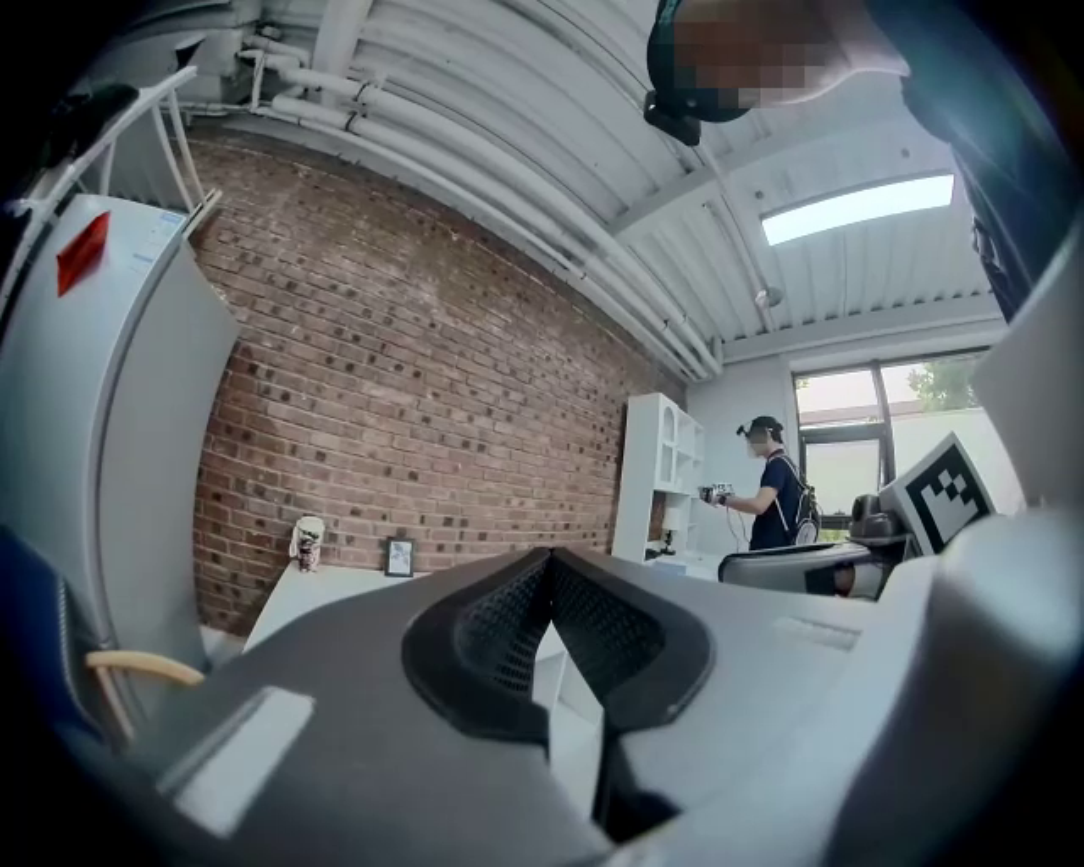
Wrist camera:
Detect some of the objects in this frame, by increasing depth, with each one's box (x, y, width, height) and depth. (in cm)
1. small picture frame: [384, 537, 31, 40]; 84.7 cm
2. white shelf cabinet: [613, 393, 92, 169]; 160.3 cm

